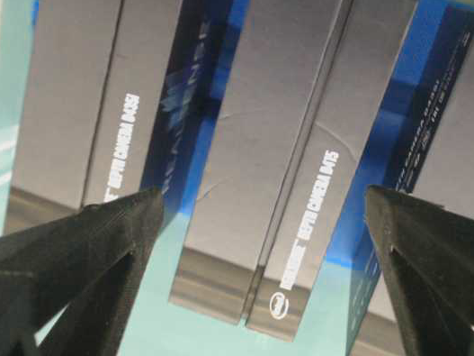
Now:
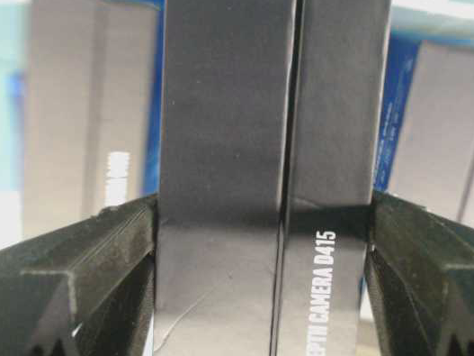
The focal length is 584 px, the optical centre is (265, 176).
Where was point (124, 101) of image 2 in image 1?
[148, 40]
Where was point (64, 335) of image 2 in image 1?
on the gripper
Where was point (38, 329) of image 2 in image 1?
on the gripper
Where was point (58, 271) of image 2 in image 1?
on the gripper
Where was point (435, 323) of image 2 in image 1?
on the gripper
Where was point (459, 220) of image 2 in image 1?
out of view
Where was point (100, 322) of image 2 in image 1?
on the gripper
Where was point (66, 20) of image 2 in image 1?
out of view
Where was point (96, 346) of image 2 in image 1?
on the gripper
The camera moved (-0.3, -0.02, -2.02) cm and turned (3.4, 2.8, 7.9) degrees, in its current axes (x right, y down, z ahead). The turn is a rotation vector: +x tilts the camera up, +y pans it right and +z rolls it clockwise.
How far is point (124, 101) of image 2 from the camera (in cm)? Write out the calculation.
In image 1: (148, 40)
Lens distortion: small
Corrected for the turn = (148, 40) rotated by (-3.4, -2.8, -7.9) degrees = (104, 94)
Disparity in x = 104 - 124 = -20 px
Pixels from centre = 104 - 265 = -161 px
Depth = (focal length * move right - pixels from centre * move ahead) / disparity = (584 * (-0.3) - (-161) * (-2.02)) / (-20) = (-175.2 - 325.22) / (-20) = -500.42 / (-20) = 25.0 cm
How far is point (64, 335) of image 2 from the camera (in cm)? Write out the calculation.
In image 1: it moves with the camera, so can't triangulate
Depth: about 8.9 cm
